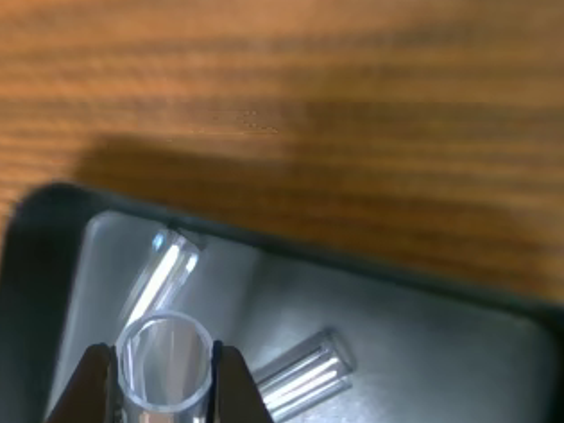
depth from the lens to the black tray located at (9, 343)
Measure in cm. 19.8
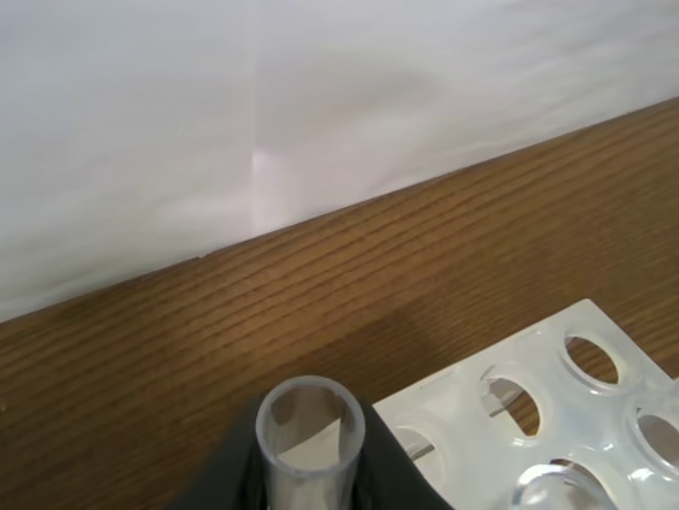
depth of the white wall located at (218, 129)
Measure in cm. 20.4
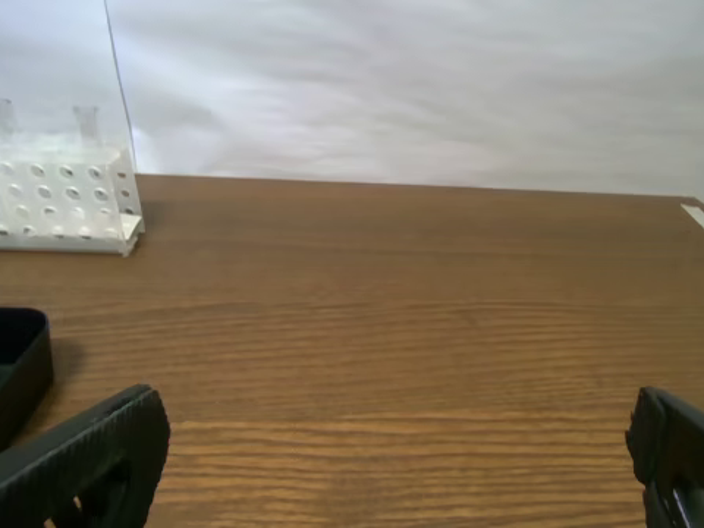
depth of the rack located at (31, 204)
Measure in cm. 43.4
